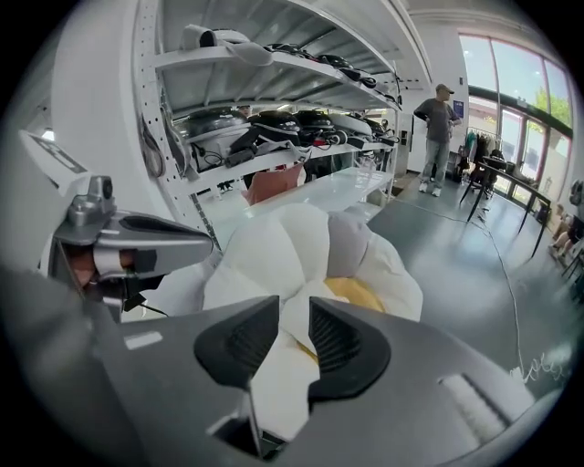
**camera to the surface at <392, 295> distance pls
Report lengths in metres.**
I'd estimate 0.463 metres.

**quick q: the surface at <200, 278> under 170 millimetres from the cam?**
no

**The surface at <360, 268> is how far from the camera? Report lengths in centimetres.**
It's 61.0 centimetres away.

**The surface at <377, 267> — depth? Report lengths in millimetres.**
Approximately 568 millimetres.

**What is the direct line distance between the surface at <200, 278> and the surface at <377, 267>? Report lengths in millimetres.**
About 710 millimetres, straight-line.

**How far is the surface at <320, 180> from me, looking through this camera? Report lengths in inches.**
About 56.4 inches from the camera.

